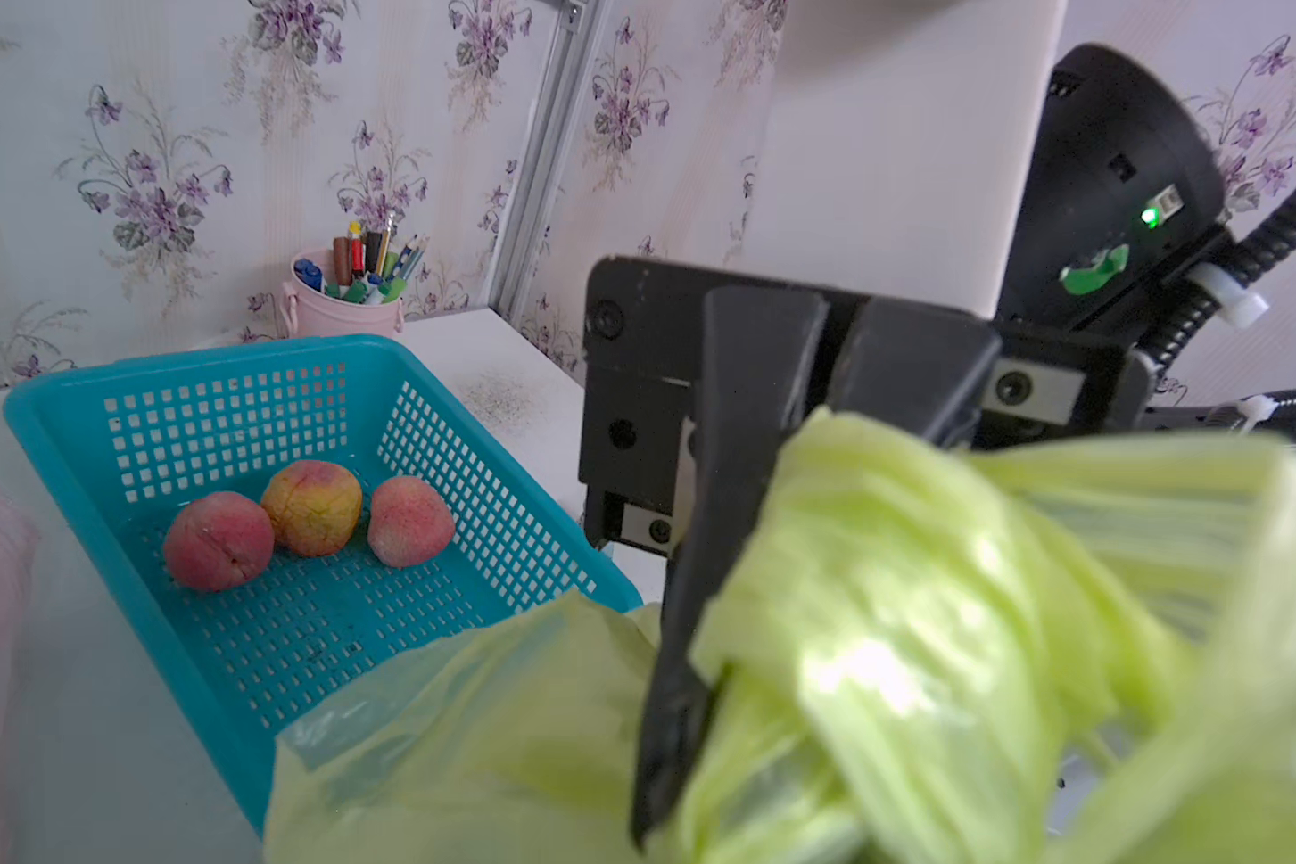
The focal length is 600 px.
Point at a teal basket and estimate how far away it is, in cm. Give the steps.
Position in the image: (142, 434)
Endpoints: (126, 618), (468, 412)
Size in pixels = √((468 − 126)² + (618 − 412)²) = 399 px
True size ≈ 26.5 cm
Distance from the camera = focal length × true size ÷ size in pixels = 600 × 26.5 ÷ 399 = 39.8 cm
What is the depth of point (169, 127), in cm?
49.0
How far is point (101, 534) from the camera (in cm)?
32.0
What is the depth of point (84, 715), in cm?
34.8
